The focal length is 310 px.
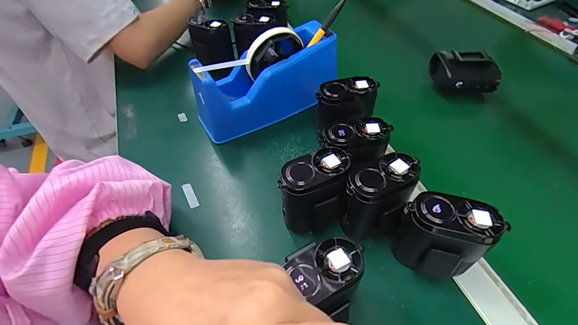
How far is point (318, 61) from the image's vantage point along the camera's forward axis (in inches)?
16.57

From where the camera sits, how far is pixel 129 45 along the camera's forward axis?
1.644 feet

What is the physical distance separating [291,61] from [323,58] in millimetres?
52

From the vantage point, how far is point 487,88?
45.9 cm

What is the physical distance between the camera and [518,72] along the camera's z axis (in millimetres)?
880

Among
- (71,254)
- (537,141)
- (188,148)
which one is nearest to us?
(71,254)

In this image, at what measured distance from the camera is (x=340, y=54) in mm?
1606

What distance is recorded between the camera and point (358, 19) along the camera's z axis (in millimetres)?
1436

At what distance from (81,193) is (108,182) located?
0.066 feet

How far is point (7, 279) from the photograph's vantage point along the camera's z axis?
197 mm

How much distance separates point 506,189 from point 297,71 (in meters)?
1.012

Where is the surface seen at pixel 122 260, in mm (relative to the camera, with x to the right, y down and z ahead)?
(-106, 62, 195)

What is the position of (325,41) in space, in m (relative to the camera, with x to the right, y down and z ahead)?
(0.049, -0.163, 0.414)

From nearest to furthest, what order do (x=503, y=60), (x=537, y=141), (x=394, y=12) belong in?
(x=503, y=60), (x=537, y=141), (x=394, y=12)

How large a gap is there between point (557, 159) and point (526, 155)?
0.260ft

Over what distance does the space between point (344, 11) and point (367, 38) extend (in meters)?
0.213

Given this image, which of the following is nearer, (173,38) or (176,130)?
(176,130)

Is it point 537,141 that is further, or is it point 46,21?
point 537,141

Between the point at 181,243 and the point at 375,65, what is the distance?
159.4cm

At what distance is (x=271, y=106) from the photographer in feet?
1.377

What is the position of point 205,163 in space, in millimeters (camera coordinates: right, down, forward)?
(-107, 1, 395)

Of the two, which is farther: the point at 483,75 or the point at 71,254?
the point at 483,75

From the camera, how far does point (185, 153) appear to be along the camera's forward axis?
1.330 ft
